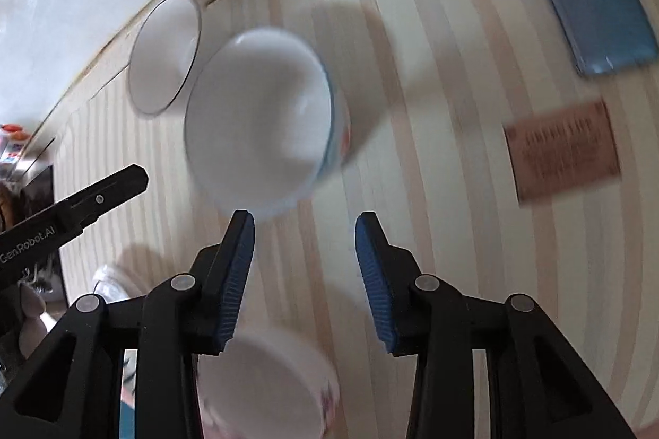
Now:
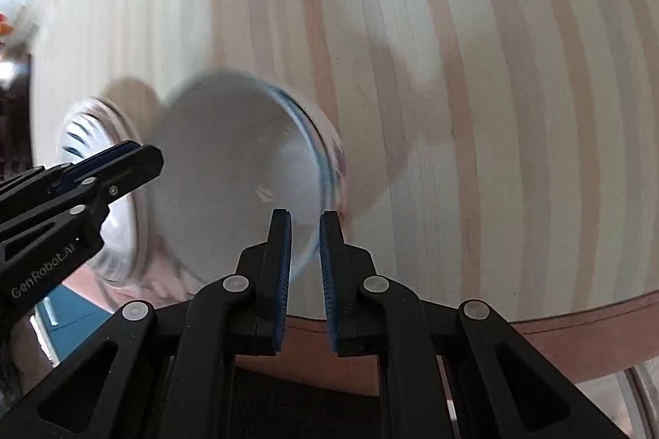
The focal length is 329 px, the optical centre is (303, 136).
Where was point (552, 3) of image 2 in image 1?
[538, 255]
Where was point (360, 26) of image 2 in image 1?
[351, 272]
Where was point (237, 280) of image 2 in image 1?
on the gripper
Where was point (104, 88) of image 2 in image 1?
[126, 244]
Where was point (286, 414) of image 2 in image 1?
out of view
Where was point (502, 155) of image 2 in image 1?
hidden
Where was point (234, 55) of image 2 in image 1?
hidden
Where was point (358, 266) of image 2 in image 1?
on the gripper
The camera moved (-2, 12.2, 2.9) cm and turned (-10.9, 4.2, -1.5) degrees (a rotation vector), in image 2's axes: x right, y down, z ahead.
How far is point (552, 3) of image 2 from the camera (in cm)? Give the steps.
In image 1: (538, 255)
Lens distortion: too large to triangulate
Depth ≈ 13.9 cm
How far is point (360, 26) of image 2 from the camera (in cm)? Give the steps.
In image 1: (351, 272)
Lens distortion: too large to triangulate
Depth ≈ 19.7 cm
